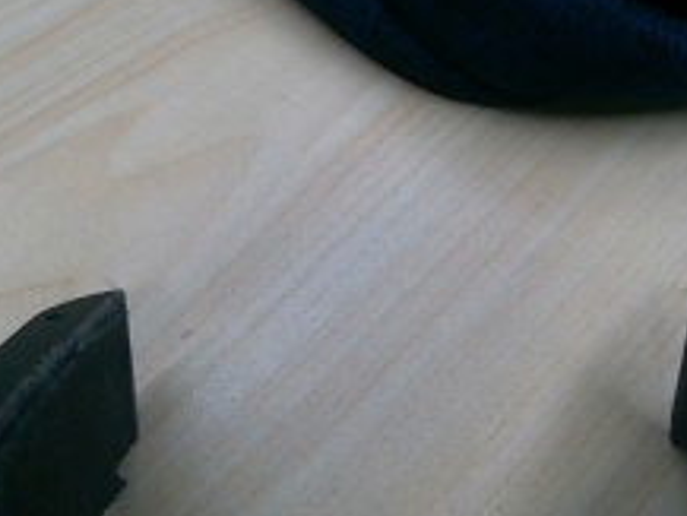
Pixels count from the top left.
By my estimate, pixel x=365, y=251 is 12.1 cm from the camera.
Seen from the camera, of pixel x=485, y=381 and the beanie located at x=653, y=4 the further one is the beanie located at x=653, y=4.
The estimated depth of pixel x=527, y=64 from the camera is 13.2 cm.
Checking pixel x=134, y=463 against pixel x=55, y=403, the one with less depth is pixel x=55, y=403.
